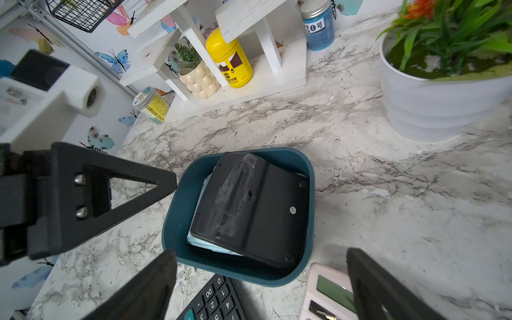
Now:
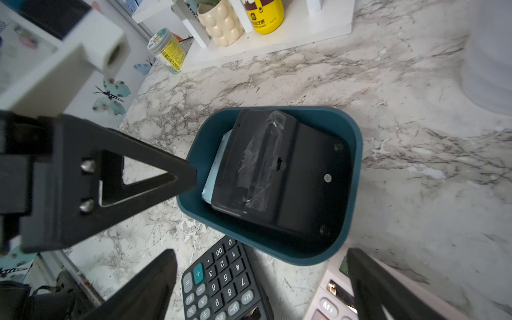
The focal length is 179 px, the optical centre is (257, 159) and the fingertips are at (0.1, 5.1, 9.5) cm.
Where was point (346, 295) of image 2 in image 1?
[325, 312]
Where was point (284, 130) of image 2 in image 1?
[255, 169]
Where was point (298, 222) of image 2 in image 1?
[273, 252]
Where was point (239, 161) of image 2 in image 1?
[217, 194]
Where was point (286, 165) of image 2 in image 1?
[256, 198]
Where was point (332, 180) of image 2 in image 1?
[296, 211]
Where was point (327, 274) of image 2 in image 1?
[307, 295]
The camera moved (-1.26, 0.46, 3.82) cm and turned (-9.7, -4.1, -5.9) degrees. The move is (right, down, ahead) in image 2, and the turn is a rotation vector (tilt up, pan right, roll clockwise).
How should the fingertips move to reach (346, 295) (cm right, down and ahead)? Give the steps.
Same point in image 1: (325, 312)
Lens distortion: small
Corrected for the turn = (325, 312) rotated by (9.7, 4.1, 5.9) degrees = (318, 275)
Parallax in x = 318 - 346 = -28 px
Pixels from centre = 318 - 257 = 61 px
Depth = (focal length * move right - pixels from centre * move ahead) / parallax = (179 * (-1.26) - 61 * 3.82) / (-28) = (-225.54 - 233.02) / (-28) = -458.56 / (-28) = 16.4 cm
Right of the camera ≈ 8.2 cm
Down from the camera ≈ 11.7 cm
Offset = (right, down, depth) - fingertips = (8.2, 11.7, 16.4) - (0.1, 5.1, 9.5) = (8.1, 6.6, 6.9) cm
If I closed now, would that point be between the fingertips? no
